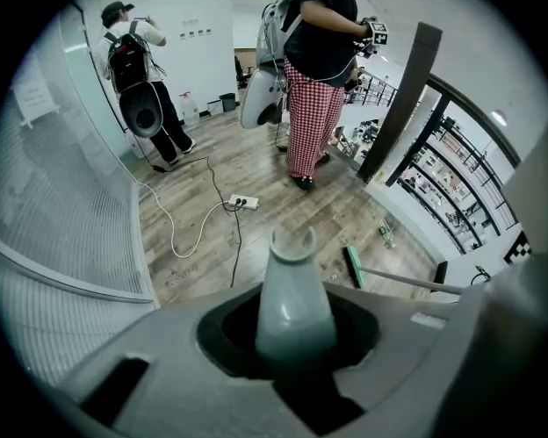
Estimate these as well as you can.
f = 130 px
Tell me if point (355,256) is beyond 34 inches from the camera. Answer yes or no.
no
Judging from the image, how far is point (322,261) from point (355,256), in inches?
Best guess: 7.3 inches.
Distance of point (163,237) from the lens, in inches?
Looks like 31.6 inches.
